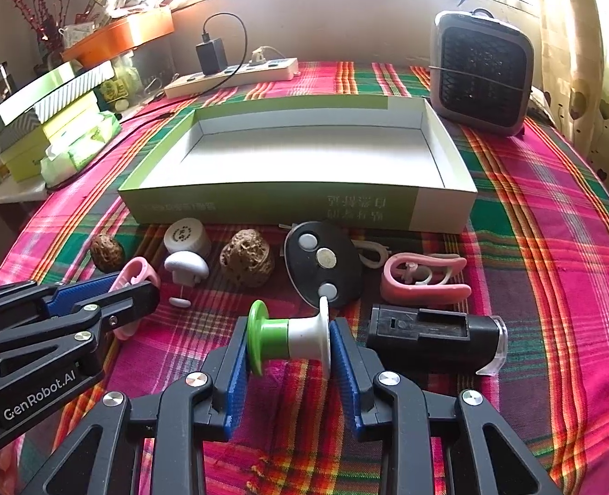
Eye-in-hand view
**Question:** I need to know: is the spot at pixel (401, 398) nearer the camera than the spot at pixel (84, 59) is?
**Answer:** Yes.

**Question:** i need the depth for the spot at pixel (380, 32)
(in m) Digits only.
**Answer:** 0.459

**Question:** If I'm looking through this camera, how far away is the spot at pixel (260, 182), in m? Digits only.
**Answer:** 0.154

